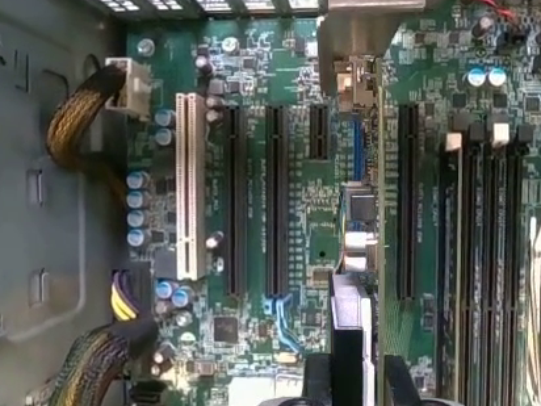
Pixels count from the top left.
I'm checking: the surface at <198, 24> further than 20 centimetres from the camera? Yes
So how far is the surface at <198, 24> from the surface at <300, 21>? Approximately 4.8 centimetres
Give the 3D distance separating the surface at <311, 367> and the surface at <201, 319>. Approximately 11.6 centimetres
